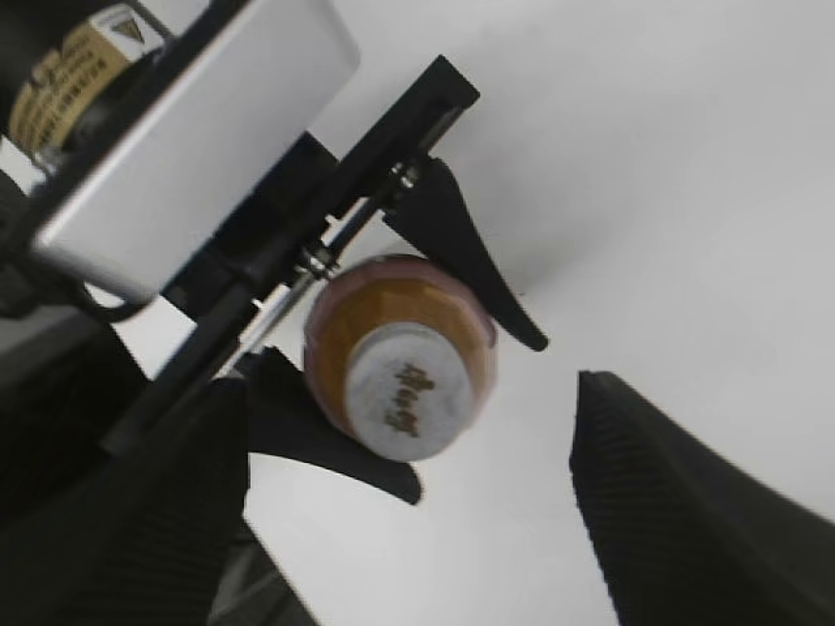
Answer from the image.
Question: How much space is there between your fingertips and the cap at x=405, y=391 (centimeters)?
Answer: Around 2.3 cm

